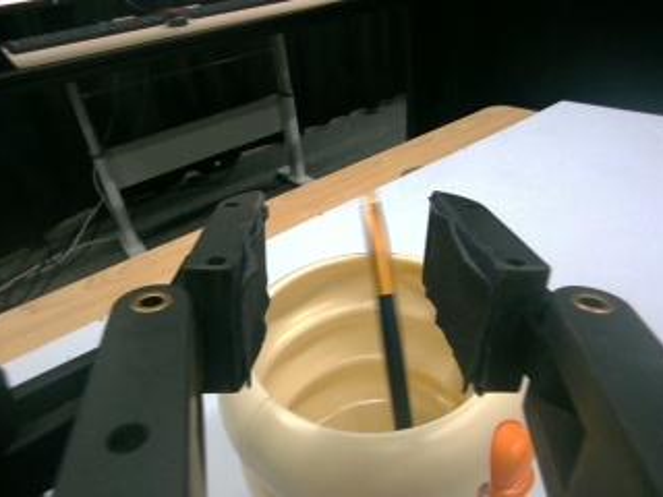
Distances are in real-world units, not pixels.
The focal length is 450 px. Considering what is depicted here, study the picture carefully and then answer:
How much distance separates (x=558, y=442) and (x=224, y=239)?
0.069 m

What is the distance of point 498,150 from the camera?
49.5 centimetres

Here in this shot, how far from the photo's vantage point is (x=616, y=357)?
63 millimetres

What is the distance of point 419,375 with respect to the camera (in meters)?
0.198

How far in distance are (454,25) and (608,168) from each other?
994mm

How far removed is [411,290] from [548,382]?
10.7 cm

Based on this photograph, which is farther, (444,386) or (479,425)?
(444,386)

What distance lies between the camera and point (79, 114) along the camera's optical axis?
4.468ft

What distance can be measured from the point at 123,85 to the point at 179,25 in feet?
1.468

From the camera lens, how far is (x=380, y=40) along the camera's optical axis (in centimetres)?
245.0

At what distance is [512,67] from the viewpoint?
1.143m

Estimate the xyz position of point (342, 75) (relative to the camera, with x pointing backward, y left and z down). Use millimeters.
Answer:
(-2401, -59, -924)

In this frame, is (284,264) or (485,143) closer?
(284,264)

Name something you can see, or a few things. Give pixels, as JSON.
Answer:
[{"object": "pencil", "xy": [386, 311]}]

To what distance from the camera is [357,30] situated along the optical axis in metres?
2.333

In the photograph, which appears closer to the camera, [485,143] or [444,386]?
[444,386]

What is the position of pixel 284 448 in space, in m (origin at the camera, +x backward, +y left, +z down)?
(-0.118, 0.012, 0.053)

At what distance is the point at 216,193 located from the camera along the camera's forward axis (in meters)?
2.004
